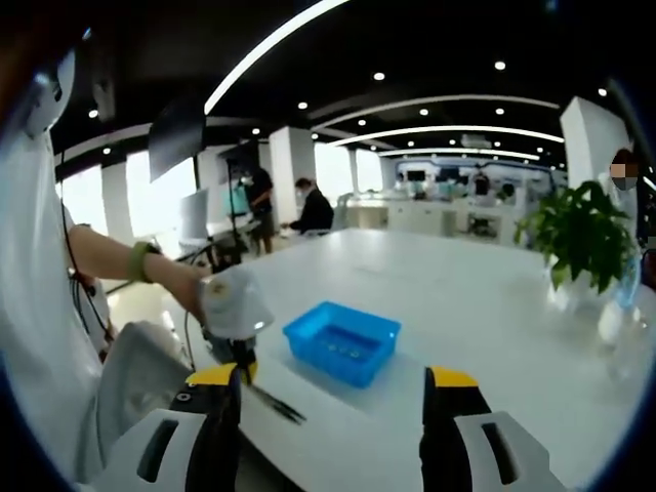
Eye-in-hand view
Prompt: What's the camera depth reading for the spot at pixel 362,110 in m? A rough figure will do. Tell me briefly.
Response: Close to 3.1 m.

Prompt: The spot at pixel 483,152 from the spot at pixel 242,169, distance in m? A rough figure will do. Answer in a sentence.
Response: It comes to 5.2 m.

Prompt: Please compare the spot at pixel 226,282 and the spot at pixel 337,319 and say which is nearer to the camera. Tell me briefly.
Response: Looks like the spot at pixel 226,282.

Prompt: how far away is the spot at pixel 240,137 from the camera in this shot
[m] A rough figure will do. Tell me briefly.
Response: 3.6 m.

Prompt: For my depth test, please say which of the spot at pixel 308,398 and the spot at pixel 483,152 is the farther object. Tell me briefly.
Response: Farther: the spot at pixel 483,152

